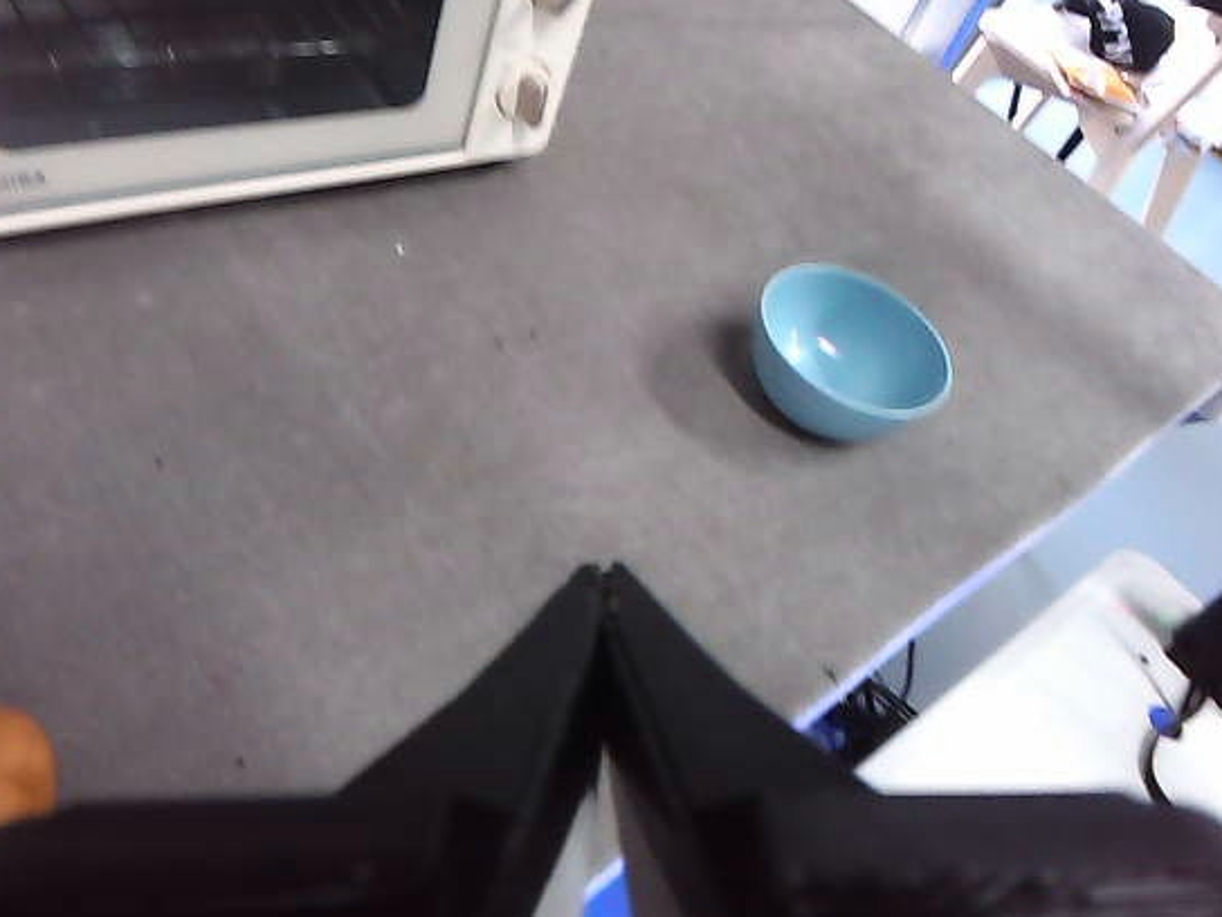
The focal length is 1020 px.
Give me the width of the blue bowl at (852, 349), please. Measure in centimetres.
11.7

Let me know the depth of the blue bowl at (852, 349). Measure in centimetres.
64.7

